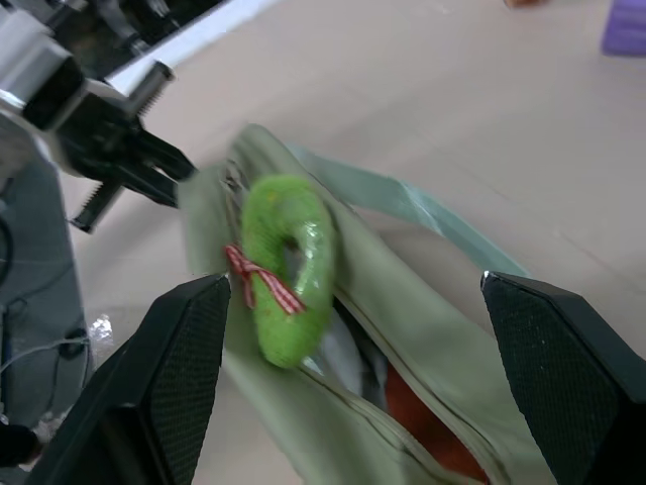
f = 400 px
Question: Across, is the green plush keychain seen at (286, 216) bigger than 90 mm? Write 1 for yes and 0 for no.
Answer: 0

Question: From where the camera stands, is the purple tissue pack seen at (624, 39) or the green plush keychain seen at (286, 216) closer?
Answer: the green plush keychain

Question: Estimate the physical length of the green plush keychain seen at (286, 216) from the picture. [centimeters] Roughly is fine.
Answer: about 8 cm

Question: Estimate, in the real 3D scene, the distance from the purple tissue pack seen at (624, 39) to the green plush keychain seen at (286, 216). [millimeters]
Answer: about 404 mm

